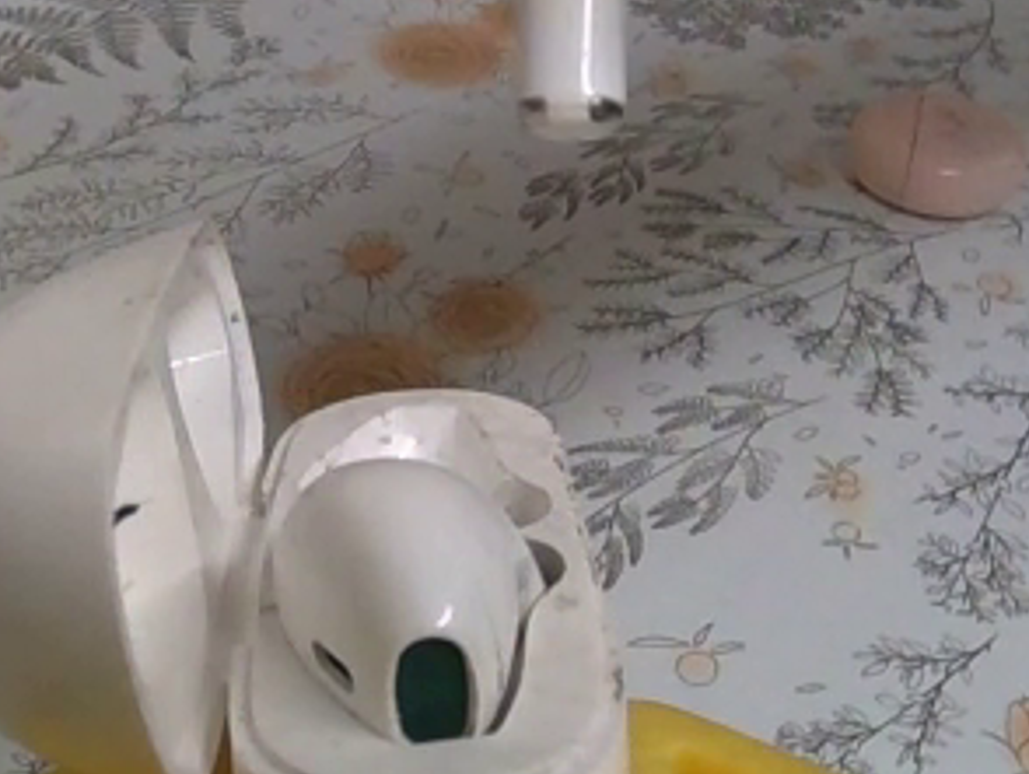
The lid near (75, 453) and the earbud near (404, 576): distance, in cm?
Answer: Estimated: 1.6 centimetres.
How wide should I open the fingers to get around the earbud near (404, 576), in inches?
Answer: Looks like 0.5 inches.
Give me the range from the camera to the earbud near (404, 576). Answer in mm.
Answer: 64 millimetres, roughly.
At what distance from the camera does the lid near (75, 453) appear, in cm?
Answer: 6.1 centimetres, roughly.
